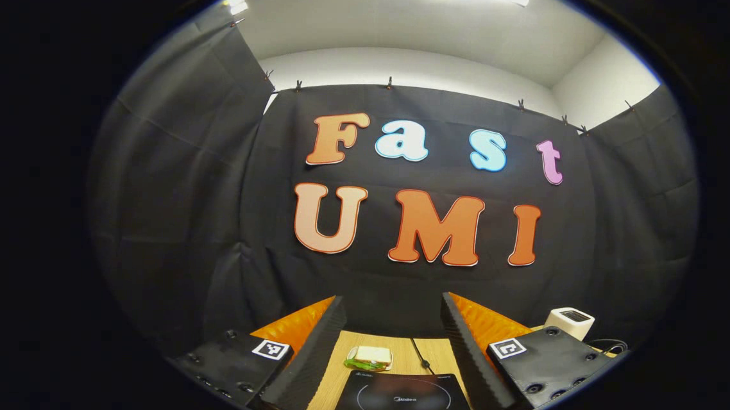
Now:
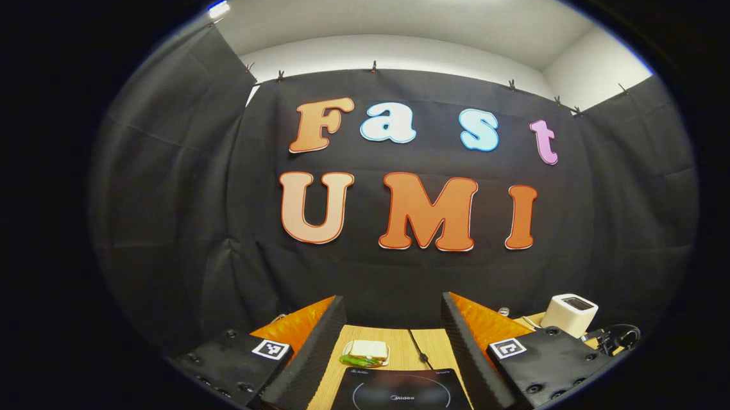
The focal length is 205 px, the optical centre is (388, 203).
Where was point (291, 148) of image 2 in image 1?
[308, 160]
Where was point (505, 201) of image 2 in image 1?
[510, 220]
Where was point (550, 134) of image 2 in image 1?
[556, 155]
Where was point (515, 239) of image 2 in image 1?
[518, 256]
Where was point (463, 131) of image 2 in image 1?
[473, 151]
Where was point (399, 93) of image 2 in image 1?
[413, 111]
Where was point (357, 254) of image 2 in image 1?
[366, 265]
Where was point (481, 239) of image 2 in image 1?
[485, 255]
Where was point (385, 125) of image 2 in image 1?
[399, 143]
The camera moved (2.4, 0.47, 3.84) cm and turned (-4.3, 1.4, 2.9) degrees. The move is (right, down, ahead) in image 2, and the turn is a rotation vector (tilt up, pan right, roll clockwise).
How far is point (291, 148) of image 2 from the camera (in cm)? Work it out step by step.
Match in image 1: (308, 160)
Lens distortion: too large to triangulate
Estimated depth: about 79.1 cm
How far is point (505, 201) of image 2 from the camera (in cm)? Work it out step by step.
Match in image 1: (510, 220)
Lens distortion: too large to triangulate
Estimated depth: about 71.5 cm
